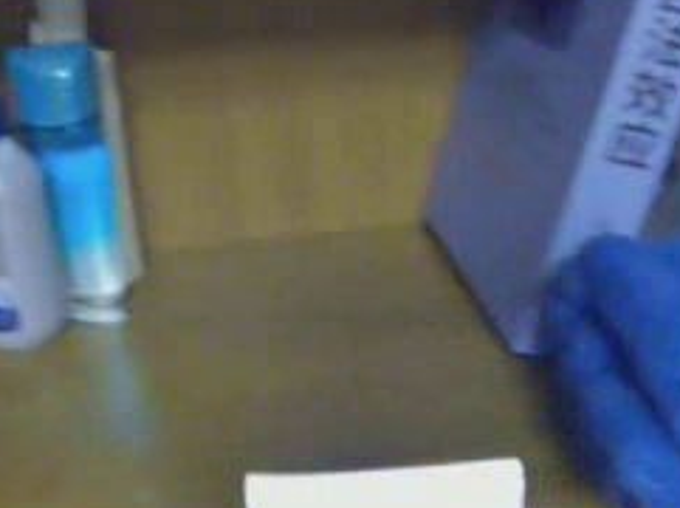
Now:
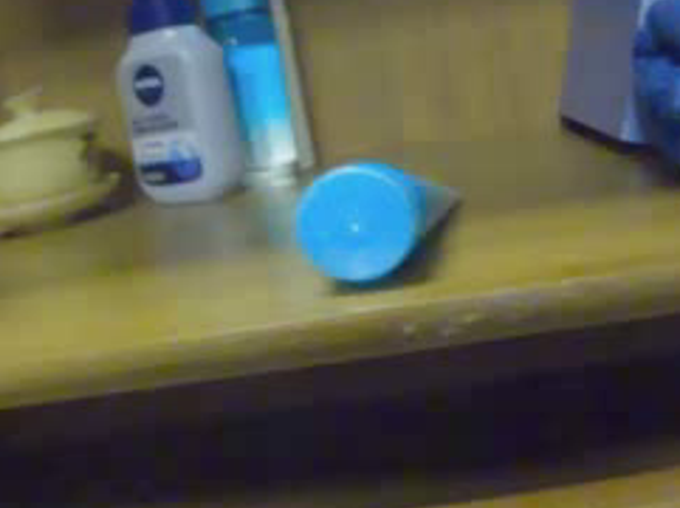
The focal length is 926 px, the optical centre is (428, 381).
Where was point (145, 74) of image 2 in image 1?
out of view
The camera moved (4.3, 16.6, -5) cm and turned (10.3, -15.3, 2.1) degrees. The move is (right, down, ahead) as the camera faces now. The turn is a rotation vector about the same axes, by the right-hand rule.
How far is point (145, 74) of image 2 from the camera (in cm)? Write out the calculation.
Same point in image 1: out of view, so can't triangulate
Depth ~ 43.4 cm
